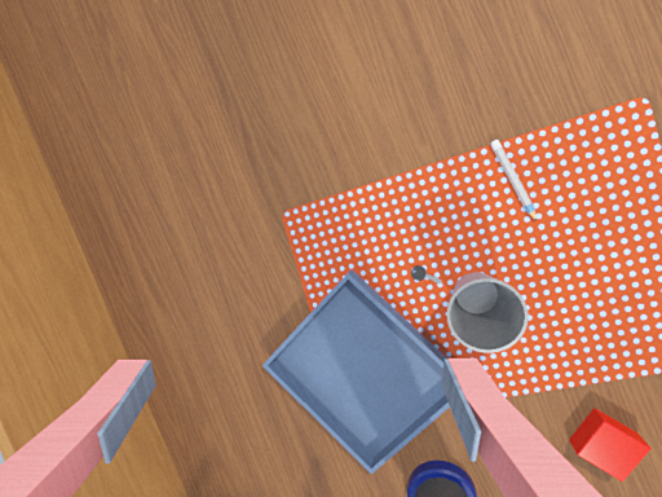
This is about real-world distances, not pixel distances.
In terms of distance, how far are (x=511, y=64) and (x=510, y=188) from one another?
14.0 centimetres

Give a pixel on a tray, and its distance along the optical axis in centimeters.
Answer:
(362,372), 54.0 centimeters

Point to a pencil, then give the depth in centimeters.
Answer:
(513, 179), 45.9 centimeters

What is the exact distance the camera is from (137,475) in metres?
0.58

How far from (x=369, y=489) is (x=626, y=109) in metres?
0.57

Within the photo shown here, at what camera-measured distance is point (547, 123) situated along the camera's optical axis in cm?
45.3

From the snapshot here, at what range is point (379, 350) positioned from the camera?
0.53 m

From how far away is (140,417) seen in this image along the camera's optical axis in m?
0.62

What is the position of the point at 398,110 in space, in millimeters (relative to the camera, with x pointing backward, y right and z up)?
(-489, 83, 169)

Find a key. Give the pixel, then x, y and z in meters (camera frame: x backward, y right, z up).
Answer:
[423, 275], at (-0.504, 0.117, -0.033)

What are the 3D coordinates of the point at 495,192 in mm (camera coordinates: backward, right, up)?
(-474, 196, 67)

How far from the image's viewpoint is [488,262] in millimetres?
486

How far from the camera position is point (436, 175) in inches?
19.20

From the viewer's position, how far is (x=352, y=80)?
1.635 ft

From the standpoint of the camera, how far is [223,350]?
593 millimetres

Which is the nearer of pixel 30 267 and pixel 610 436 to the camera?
pixel 610 436

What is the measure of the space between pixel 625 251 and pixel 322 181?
1.189 feet

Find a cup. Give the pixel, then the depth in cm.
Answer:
(486, 313), 48.5 cm

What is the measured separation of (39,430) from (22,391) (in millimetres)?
51

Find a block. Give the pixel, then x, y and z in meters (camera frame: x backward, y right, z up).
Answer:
[609, 444], at (-0.452, 0.316, -0.222)

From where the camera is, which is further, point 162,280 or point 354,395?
point 162,280
